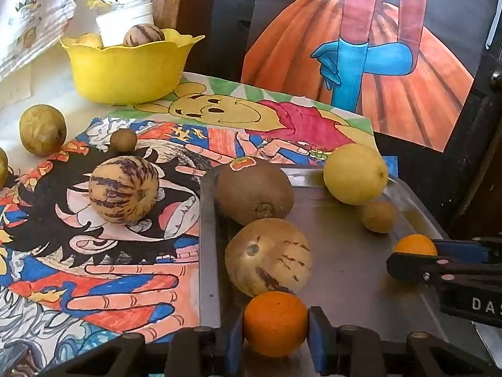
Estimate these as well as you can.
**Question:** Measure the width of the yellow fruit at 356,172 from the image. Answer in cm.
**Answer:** Approx. 5.5 centimeters.

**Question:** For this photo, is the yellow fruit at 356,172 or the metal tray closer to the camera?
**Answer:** The metal tray.

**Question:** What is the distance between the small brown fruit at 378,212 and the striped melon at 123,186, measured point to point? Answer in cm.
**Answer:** Approx. 19.4 centimeters.

